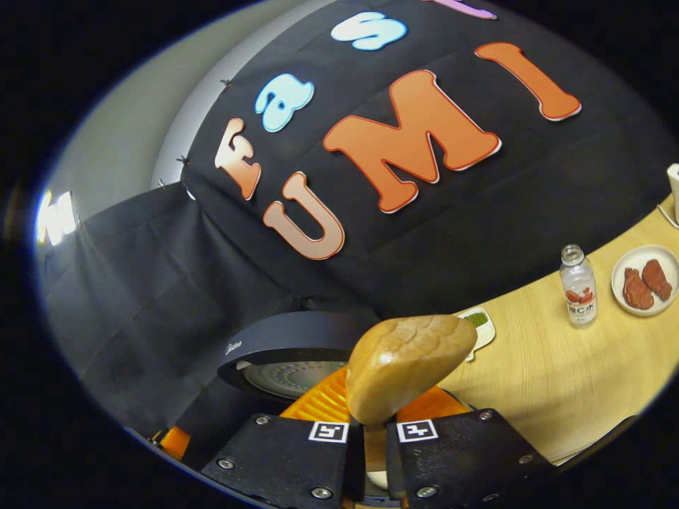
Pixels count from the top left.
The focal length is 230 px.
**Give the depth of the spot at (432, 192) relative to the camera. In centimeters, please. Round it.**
approximately 49 centimeters

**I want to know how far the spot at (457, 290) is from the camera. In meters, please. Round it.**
approximately 0.59 meters

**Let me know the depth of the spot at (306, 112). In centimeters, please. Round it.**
approximately 52 centimeters

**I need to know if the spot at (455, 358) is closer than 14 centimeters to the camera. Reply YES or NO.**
YES

